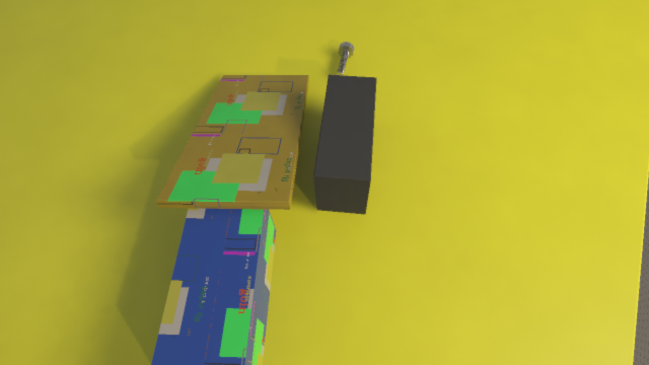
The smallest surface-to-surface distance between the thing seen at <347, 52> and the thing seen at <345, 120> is 4.2 cm.
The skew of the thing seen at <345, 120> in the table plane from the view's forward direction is 9°.
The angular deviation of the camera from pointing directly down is 30°.
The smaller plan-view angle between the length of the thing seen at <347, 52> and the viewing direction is 15°.
